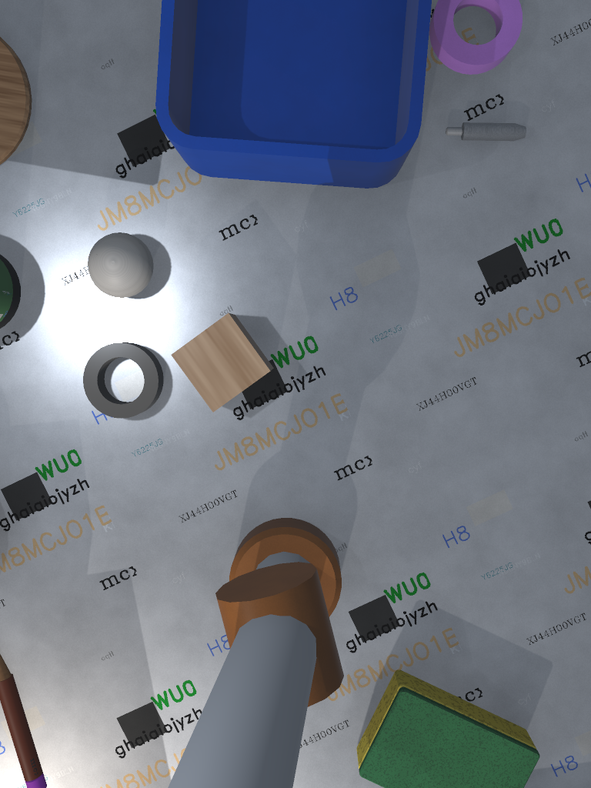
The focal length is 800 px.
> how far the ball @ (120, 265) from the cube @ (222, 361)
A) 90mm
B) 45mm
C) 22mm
A
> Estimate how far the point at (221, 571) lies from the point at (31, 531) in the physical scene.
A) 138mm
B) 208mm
A
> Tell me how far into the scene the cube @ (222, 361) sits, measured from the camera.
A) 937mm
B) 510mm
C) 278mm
B
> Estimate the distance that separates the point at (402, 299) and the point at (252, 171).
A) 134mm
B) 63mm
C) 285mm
A
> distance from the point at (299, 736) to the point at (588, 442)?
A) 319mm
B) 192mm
A
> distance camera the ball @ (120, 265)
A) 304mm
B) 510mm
B
